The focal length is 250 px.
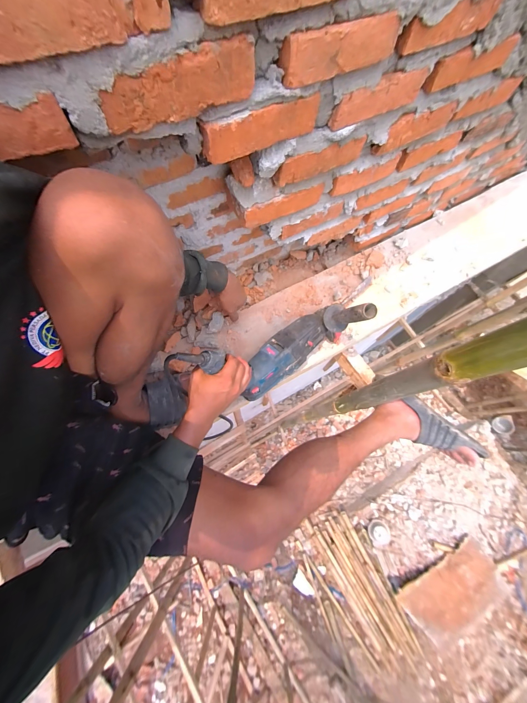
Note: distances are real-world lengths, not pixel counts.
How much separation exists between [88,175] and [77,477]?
42.2 cm

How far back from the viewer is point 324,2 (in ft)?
0.800

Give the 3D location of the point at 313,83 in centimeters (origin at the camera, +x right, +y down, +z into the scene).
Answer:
(6.1, -32.9, 30.5)

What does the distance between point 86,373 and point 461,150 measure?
92.1 cm

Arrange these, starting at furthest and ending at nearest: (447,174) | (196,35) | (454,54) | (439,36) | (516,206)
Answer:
1. (516,206)
2. (447,174)
3. (454,54)
4. (439,36)
5. (196,35)

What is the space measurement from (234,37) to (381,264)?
62.5cm

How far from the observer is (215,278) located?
1.620 ft

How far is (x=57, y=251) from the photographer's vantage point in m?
0.207

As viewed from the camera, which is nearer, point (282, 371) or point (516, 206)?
point (282, 371)

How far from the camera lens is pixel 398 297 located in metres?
0.703

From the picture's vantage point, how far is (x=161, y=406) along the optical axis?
1.705ft

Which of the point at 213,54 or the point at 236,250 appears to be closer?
the point at 213,54

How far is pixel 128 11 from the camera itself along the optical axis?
0.195 metres

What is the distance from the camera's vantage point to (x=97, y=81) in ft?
0.709

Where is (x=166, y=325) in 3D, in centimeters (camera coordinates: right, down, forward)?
(-13.5, -3.6, 34.5)

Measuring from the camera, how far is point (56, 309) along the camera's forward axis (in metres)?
0.250

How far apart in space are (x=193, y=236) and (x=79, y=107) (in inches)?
12.61

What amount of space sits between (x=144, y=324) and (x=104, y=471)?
0.956ft

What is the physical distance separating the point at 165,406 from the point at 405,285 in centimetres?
71.5

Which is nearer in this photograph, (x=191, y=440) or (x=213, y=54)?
(x=213, y=54)

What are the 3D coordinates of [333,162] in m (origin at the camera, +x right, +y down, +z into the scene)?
(0.120, -0.323, 0.423)

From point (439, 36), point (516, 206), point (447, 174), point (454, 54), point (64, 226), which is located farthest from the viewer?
point (516, 206)

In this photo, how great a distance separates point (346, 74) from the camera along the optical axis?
1.041 feet
